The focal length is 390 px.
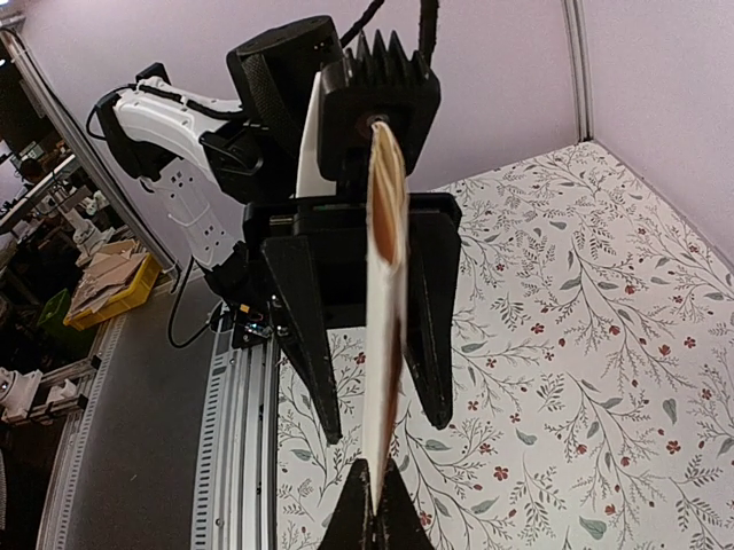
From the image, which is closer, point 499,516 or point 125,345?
point 499,516

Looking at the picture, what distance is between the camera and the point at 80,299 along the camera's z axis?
0.886 meters

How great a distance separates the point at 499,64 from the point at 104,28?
2.473ft

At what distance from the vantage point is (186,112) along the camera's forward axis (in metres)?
0.306

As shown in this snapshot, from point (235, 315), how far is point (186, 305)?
0.194m

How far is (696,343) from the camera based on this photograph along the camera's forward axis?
0.368 m

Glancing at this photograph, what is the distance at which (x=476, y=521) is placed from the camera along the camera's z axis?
34.3 centimetres

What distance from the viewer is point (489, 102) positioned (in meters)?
0.717

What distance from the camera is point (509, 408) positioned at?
1.380 feet

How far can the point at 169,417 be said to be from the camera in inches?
23.01

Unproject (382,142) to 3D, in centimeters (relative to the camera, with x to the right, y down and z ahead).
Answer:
(0.3, -2.9, 8.4)

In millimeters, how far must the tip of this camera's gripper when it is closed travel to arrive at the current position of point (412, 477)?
363

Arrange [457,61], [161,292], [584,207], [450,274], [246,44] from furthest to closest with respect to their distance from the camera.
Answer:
[161,292] > [457,61] > [584,207] > [246,44] > [450,274]

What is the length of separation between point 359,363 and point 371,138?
457mm

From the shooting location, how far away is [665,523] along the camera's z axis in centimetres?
25.7

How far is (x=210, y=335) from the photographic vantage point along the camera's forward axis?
2.285 feet

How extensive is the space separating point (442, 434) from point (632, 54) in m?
0.671

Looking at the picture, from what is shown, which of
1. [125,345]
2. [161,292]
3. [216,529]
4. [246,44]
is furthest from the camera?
[161,292]

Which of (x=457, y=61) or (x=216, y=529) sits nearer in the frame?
(x=216, y=529)

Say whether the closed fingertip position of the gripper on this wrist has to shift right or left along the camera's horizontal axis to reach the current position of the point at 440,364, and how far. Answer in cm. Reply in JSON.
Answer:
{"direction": "right", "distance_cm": 2.5}

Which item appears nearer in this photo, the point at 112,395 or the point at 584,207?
the point at 584,207

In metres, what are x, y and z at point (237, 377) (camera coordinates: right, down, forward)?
(-0.212, 0.171, 0.598)

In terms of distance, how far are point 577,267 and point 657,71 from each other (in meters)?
0.355

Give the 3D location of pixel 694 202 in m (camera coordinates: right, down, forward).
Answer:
(0.531, -0.115, 0.477)

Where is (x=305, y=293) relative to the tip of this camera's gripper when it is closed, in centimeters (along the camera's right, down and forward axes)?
(-2.5, -4.4, 5.1)

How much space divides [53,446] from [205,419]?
48.6cm

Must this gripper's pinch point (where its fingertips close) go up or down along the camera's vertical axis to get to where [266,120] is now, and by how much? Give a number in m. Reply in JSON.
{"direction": "up", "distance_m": 0.140}
